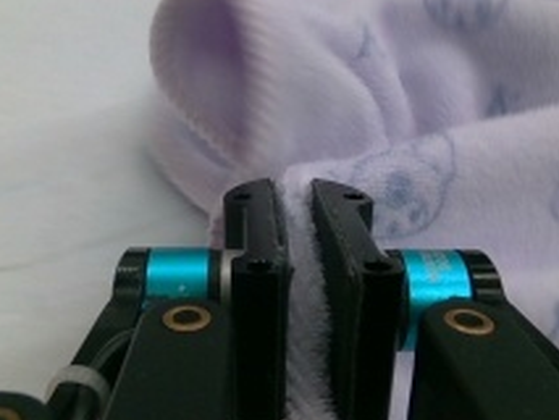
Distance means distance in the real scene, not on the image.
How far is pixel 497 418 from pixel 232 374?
0.028 meters

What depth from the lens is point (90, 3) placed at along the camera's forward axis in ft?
0.632

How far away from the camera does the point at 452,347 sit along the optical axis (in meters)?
0.066

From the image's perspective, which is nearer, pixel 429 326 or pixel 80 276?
pixel 429 326

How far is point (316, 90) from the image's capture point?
0.126 meters

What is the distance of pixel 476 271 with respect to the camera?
82 mm

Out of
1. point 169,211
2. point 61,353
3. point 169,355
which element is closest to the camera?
point 169,355

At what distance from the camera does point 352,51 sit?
152mm

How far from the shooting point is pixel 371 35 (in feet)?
0.530

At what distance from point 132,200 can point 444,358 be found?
0.101m

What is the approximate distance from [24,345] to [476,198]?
0.339 feet

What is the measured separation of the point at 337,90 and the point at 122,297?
0.074 meters

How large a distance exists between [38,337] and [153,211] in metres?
0.042

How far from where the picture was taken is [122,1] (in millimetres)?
196

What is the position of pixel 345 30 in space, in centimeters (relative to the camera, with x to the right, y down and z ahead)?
(1.8, -4.9, 15.6)

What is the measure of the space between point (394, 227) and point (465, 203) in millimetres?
19

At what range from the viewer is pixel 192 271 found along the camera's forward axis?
0.081m

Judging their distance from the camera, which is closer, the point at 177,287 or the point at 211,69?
the point at 177,287

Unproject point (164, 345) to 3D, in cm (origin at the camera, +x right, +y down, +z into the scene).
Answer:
(-1.3, 1.5, 6.4)

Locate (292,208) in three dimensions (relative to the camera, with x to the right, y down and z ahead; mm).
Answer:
(2, 0, 101)

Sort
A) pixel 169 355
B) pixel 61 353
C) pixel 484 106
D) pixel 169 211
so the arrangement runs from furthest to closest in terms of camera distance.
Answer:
pixel 484 106
pixel 169 211
pixel 61 353
pixel 169 355

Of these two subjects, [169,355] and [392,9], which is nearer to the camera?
[169,355]

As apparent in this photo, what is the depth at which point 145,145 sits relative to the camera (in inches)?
6.25
